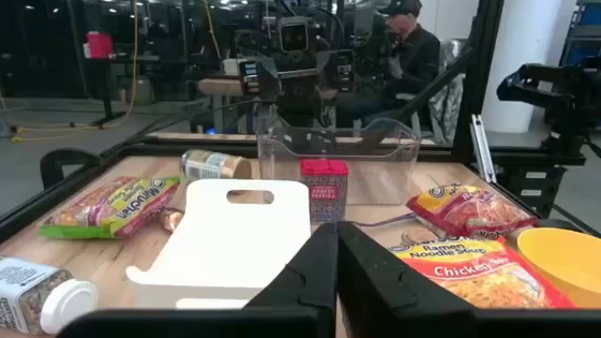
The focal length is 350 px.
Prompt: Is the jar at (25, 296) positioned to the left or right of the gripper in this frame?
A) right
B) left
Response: B

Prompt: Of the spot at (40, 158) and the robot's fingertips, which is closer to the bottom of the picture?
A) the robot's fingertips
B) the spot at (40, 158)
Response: A

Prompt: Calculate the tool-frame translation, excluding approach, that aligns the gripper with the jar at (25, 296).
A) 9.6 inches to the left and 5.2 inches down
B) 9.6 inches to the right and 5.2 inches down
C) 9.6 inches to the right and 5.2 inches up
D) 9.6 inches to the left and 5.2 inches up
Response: A

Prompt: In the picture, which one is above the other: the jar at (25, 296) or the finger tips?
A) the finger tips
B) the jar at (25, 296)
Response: A

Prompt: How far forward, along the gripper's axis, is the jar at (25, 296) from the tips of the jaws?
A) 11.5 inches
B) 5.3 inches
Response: B

